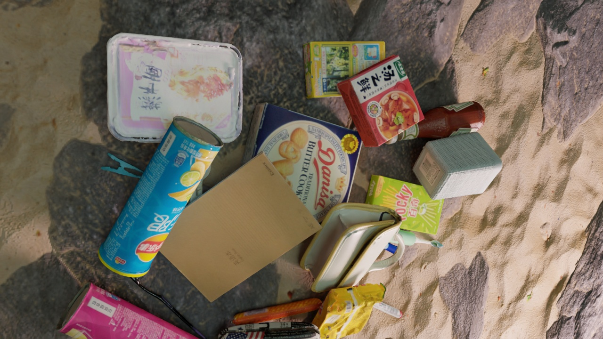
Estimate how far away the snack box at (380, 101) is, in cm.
69.2
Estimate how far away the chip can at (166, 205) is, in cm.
56.1
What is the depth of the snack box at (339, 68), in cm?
70.9
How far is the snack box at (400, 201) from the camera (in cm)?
78.8
